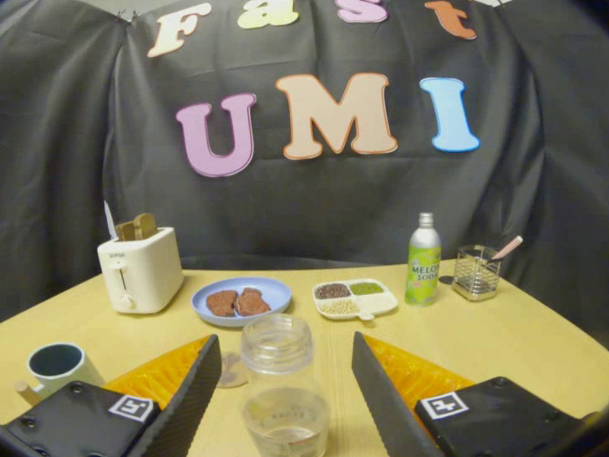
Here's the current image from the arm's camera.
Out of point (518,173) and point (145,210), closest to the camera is point (518,173).
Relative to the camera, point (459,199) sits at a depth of seventy-one centimetres.
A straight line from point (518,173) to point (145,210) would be one hundred twenty-six centimetres long.
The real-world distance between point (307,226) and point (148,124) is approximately seventy centimetres.
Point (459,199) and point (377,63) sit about fifty-four centimetres from each other.
